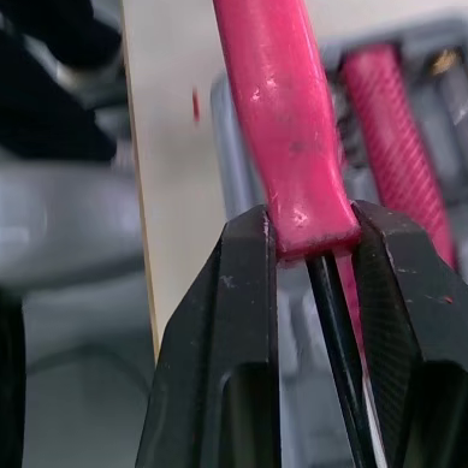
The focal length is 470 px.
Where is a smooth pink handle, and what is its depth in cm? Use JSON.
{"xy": [282, 95], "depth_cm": 9.7}
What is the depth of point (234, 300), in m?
0.07
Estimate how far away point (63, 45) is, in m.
0.89
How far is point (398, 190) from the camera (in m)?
0.18
